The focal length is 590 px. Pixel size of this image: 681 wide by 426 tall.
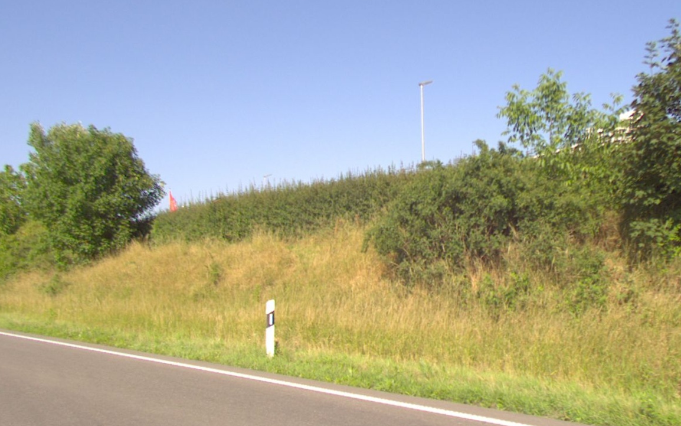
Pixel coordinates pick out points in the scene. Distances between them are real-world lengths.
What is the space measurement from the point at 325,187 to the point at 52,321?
10075 millimetres

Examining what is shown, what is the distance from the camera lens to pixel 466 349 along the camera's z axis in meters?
8.67

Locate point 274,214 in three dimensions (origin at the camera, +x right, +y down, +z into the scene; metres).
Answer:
(-2.44, 0.09, 22.44)

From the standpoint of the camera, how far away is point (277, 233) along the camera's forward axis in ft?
72.6

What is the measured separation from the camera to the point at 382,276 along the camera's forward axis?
47.4ft

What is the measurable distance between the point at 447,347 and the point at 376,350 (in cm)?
132

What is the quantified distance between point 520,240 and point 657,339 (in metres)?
3.53

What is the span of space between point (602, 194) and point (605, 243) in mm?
1080

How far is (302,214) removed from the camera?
21243mm

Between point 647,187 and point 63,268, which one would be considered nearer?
point 647,187

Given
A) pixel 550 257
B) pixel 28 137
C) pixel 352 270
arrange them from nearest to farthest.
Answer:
pixel 550 257, pixel 352 270, pixel 28 137

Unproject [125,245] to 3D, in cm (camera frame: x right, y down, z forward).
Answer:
(-1005, 154, 2868)

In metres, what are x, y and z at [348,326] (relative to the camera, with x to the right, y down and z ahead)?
(0.16, 2.13, 11.28)

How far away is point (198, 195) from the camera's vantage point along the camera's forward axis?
29.4 m

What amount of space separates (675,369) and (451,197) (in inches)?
231

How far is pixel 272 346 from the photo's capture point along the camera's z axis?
11243 millimetres

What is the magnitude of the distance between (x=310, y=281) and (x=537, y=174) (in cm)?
675

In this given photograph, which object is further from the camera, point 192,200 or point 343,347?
point 192,200

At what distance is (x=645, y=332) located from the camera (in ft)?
26.6

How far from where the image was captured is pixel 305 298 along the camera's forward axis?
1457 cm

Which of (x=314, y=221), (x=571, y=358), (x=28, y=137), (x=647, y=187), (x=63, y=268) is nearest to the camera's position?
(x=571, y=358)

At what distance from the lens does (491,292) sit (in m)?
11.0

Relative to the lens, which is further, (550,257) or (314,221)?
(314,221)
